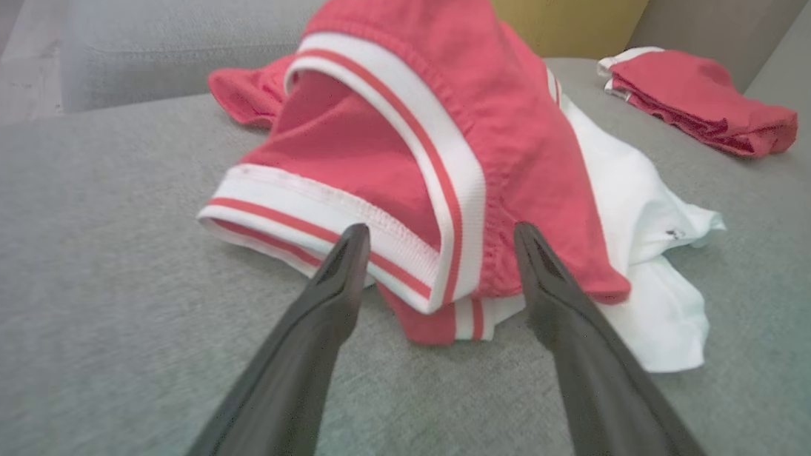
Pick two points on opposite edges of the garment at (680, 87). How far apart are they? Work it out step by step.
Actual span ≈ 18.7 cm
Edges: (619, 55), (790, 145)
Apparent span = √((790 - 619)² + (145 - 55)²) = 193 px
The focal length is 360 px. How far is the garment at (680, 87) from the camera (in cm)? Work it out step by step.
Distance from the camera = focal length · actual span / apparent span = 360 · 18.7 / 193 = 34.9 cm
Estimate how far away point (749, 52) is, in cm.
66.6
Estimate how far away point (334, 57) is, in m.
0.119
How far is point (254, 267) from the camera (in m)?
0.133
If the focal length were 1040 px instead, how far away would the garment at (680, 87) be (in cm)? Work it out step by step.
Distance from the camera = focal length · actual span / apparent span = 1040 · 18.7 / 193 = 100.8 cm
